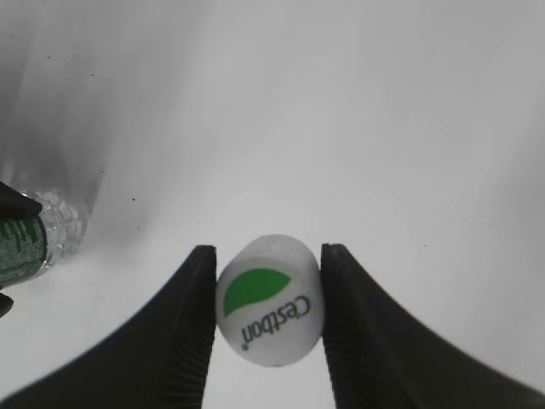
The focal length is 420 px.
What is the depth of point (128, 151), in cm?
28.1
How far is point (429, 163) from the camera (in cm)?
25.0
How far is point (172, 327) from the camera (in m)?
0.078
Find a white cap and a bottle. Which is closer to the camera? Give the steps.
White cap: pixel (269, 302), depth ≈ 11.3 cm
Bottle: pixel (35, 243), depth ≈ 25.2 cm
Depths: 11.3 < 25.2
Answer: white cap
